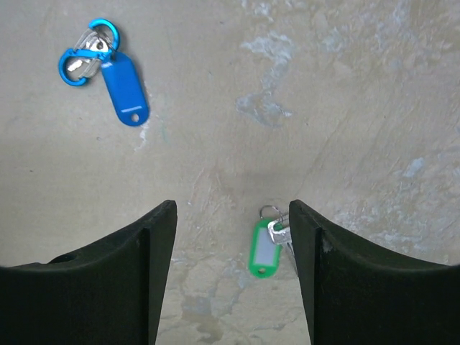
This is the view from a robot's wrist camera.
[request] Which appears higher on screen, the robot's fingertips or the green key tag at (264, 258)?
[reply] the robot's fingertips
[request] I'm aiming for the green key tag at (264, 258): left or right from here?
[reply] right
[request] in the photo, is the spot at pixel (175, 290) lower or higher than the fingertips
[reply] lower
